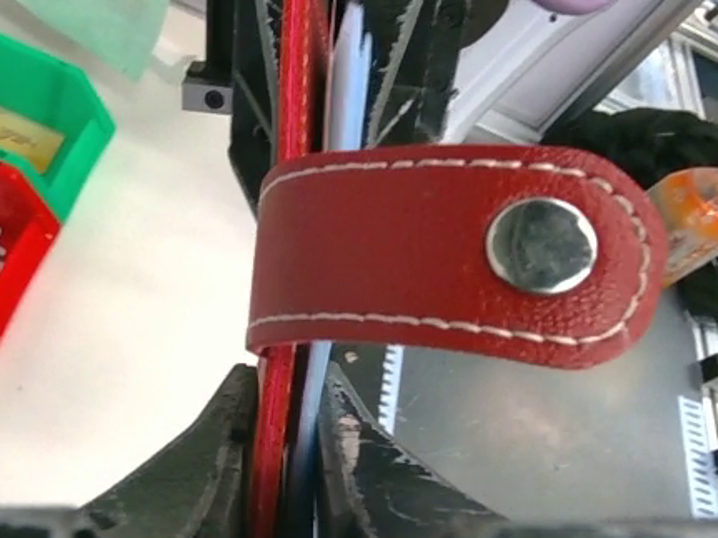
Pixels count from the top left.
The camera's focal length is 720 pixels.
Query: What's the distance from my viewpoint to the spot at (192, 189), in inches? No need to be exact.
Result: 27 in
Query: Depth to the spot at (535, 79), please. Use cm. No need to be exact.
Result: 91 cm
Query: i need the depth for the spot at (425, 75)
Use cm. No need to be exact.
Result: 20 cm
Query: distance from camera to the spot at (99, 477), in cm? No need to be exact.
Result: 51 cm
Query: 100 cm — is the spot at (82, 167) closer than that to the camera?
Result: yes
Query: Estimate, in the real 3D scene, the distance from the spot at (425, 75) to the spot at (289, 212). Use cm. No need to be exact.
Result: 11 cm
